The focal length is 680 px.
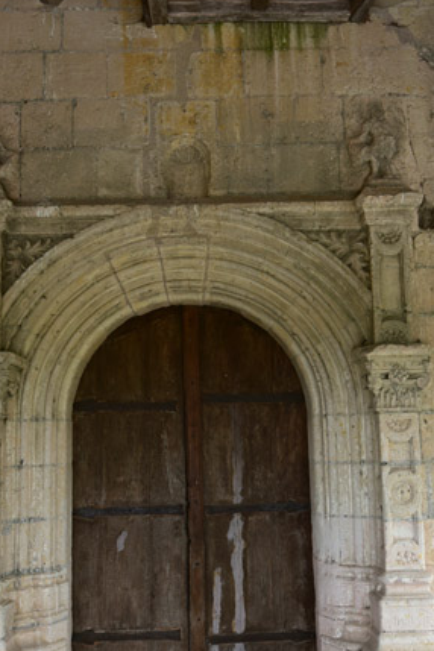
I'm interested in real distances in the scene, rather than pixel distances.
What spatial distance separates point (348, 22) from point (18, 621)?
11.4 ft

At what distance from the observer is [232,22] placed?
3.76 m

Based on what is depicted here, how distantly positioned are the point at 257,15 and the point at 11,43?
4.26 feet

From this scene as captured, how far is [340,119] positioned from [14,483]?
2487mm

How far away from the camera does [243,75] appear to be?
12.1ft

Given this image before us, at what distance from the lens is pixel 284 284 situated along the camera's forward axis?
355 centimetres

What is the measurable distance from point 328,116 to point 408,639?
261 cm

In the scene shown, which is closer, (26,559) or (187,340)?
(26,559)

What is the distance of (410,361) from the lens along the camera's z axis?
10.7 ft

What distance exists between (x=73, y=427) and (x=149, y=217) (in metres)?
1.22

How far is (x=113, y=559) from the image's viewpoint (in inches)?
142

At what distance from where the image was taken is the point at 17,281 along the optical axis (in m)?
3.39

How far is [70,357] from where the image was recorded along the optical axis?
11.6 feet

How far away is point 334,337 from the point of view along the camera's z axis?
11.4 feet

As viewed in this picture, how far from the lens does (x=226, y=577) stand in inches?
142

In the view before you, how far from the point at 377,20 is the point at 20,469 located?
299 centimetres

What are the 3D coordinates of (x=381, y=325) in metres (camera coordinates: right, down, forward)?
(0.80, 0.00, 3.36)

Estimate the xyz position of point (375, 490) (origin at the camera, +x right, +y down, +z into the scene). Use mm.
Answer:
(769, 804, 3286)

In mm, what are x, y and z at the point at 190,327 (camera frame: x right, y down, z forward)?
(-150, 12, 3865)
